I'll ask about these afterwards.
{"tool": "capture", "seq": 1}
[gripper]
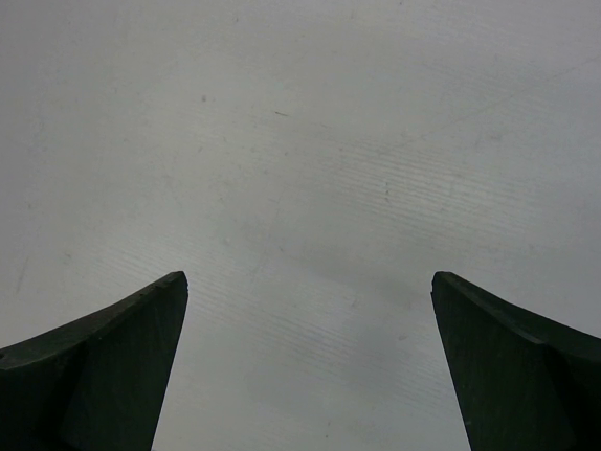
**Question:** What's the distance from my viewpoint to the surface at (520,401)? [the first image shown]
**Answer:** 8.6 cm

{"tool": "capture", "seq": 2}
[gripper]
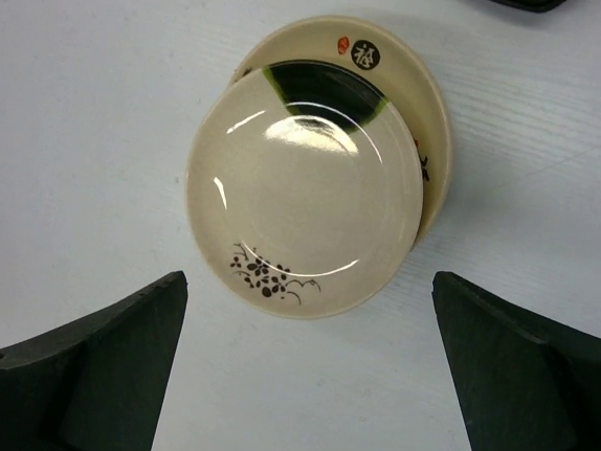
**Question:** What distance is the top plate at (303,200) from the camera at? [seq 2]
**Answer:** 25.6 cm

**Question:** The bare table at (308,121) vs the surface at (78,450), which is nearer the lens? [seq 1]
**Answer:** the surface at (78,450)

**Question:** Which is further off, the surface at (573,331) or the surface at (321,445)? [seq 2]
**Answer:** the surface at (321,445)

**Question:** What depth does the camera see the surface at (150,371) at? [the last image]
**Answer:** 11.8 cm

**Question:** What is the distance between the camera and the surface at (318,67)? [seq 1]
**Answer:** 29.5 cm

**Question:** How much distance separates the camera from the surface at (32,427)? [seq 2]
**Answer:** 7.0 cm

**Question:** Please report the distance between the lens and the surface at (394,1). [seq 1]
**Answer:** 28.5 cm

